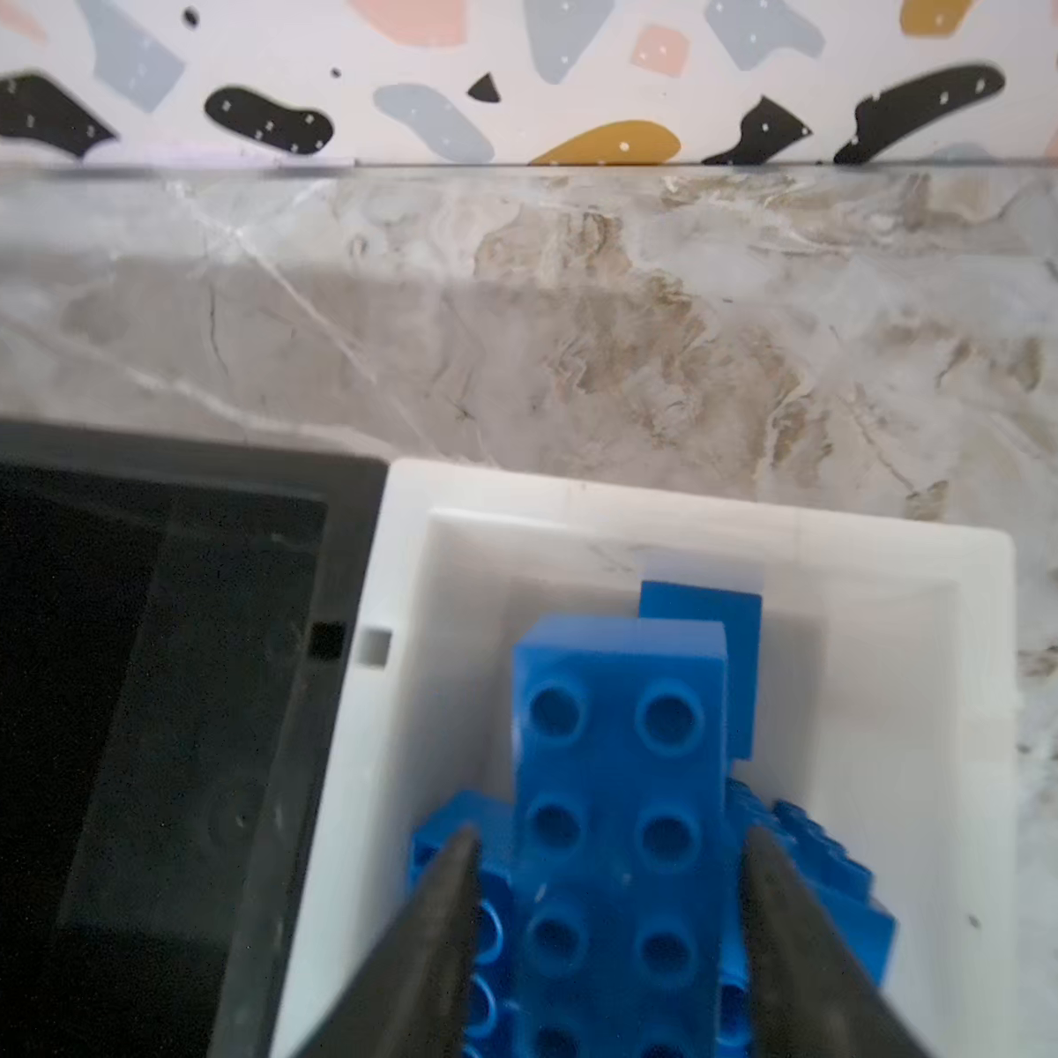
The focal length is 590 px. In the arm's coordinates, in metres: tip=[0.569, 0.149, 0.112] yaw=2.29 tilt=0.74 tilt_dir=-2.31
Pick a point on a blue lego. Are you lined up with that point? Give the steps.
Blue lego: pixel (620, 868)
Where the gripper would land if lowered straight down: (603, 862)
Gap right in the image ~ 0.003 m
Gap up in the image ~ 0.002 m
Image right, in the arm's axes = (cos(yaw), sin(yaw)) = (cos(2.29), sin(2.29)) = (-0.659, 0.752)
Image up, in the arm's axes = (-sin(yaw), cos(yaw)) = (-0.752, -0.659)
Move = gap right * image right + gap up * image up = 0.003 * (-0.659, 0.752) + 0.002 * (-0.752, -0.659) = (-0.003, 0.001) m
New position = tip + move = (0.569, 0.149) + (-0.003, 0.001) = (0.566, 0.150) m
Distance to move = sqrt((-0.003)**2 + 0.001**2) = 0.003 m
Lined up (within 0.02 m)? 0.003 < 0.02, so yes
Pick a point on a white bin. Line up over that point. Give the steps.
White bin: pixel (932, 655)
Where the gripper would land if lowered straight down: (603, 862)
Gap right in the image ~ 0.062 m
Gap up in the image ~ 0.031 m
Image right, in the arm's axes = (cos(yaw), sin(yaw)) = (cos(2.29), sin(2.29)) = (-0.659, 0.752)
Image up, in the arm's axes = (-sin(yaw), cos(yaw)) = (-0.752, -0.659)
Move = gap right * image right + gap up * image up = 0.062 * (-0.659, 0.752) + 0.031 * (-0.752, -0.659) = (-0.064, 0.026) m
New position = tip + move = (0.569, 0.149) + (-0.064, 0.026) = (0.505, 0.175) m
Distance to move = sqrt((-0.064)**2 + 0.026**2) = 0.069 m
Lined up to begin with (within 0.02 m)? 0.069 >= 0.02, so no
